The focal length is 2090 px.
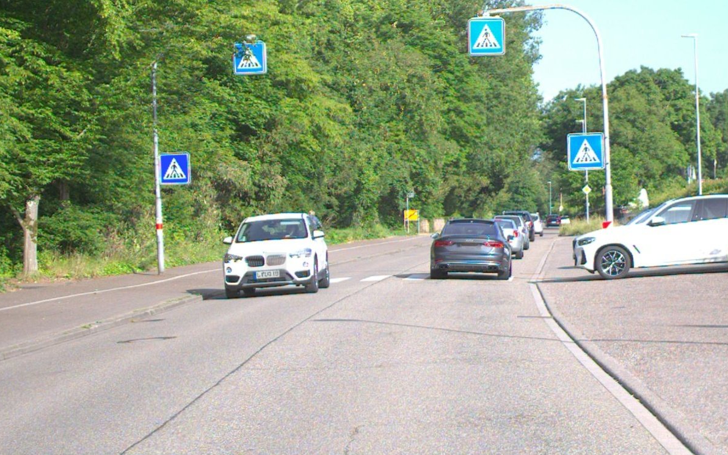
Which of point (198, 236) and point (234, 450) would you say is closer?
point (234, 450)

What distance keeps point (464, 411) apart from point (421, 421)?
0.76 metres

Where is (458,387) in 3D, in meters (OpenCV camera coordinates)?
(0.77, 1.30, 17.09)

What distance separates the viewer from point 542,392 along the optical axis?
16535mm

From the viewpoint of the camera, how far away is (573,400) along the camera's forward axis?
15.7 meters

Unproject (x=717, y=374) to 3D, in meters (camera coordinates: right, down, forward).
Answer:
(2.95, 1.22, 17.39)

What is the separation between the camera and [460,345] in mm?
22694

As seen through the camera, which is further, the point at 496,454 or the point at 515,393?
the point at 515,393

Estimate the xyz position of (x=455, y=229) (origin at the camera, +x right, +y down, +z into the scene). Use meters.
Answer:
(2.07, 0.06, 47.17)

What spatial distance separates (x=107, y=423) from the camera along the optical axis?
15.1 m

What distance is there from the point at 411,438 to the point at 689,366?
18.6 ft

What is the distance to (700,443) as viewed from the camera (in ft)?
42.2

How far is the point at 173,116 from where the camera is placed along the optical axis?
62.8 metres

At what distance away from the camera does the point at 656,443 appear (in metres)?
12.8

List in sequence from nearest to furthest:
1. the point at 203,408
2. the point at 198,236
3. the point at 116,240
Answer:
the point at 203,408
the point at 116,240
the point at 198,236

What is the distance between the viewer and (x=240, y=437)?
13.8m

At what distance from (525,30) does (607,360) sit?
27203 millimetres

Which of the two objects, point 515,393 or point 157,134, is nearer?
point 515,393

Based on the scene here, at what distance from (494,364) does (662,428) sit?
606 centimetres

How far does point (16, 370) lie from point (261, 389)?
4512 millimetres

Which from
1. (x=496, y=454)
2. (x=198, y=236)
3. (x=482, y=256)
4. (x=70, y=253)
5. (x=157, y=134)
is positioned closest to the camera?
(x=496, y=454)

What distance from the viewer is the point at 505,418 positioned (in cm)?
1449

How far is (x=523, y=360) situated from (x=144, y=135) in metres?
40.8
